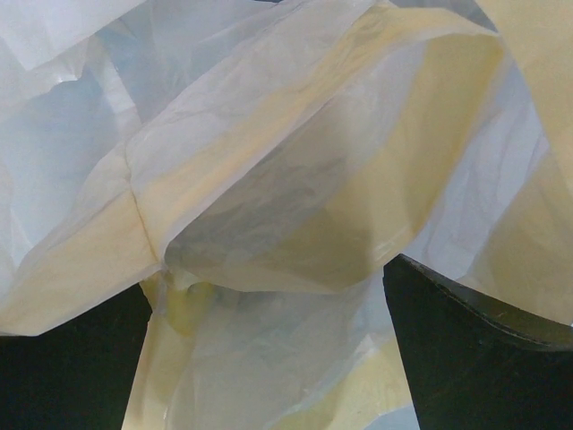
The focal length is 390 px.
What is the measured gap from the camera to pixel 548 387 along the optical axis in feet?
0.207

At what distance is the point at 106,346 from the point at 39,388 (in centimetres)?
2.9

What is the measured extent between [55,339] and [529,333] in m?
0.094

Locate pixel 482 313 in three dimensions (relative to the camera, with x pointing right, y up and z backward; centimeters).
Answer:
(4.4, -2.2, -8.8)

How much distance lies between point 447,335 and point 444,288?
0.044 ft

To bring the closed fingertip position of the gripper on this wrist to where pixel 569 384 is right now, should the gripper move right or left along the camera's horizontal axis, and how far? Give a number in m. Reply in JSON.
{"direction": "right", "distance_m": 0.050}

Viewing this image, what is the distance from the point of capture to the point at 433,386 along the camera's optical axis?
10.6 cm

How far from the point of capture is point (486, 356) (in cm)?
8.0

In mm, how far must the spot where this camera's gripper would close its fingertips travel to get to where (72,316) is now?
75

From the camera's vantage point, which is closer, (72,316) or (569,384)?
(569,384)

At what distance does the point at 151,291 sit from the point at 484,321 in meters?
0.105

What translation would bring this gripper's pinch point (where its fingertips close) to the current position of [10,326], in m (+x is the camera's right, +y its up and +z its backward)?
(-0.050, -0.006, 0.072)

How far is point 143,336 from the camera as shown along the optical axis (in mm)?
132

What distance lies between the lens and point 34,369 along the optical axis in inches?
2.77

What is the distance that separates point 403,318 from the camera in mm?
129

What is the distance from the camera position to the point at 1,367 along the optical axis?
62 millimetres

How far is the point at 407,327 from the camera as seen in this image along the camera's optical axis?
12.4 cm

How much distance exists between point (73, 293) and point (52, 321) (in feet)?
0.051

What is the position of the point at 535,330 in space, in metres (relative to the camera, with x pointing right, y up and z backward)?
(0.049, -0.022, -0.077)

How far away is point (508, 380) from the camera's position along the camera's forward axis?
0.239 feet

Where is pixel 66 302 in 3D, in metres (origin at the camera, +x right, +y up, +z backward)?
(-0.053, -0.021, -0.091)
